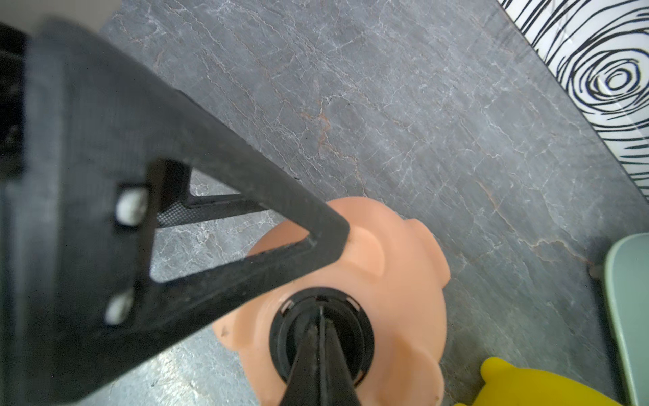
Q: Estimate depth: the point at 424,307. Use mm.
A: Roughly 97 mm.
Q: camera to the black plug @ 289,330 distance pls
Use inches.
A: Roughly 3.8 in.
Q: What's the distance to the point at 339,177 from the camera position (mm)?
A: Roughly 212 mm.
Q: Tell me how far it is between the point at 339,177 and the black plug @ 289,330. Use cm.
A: Roughly 14.1 cm.
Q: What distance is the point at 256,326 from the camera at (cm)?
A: Roughly 9.7 cm.
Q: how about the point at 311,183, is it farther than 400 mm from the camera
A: No.
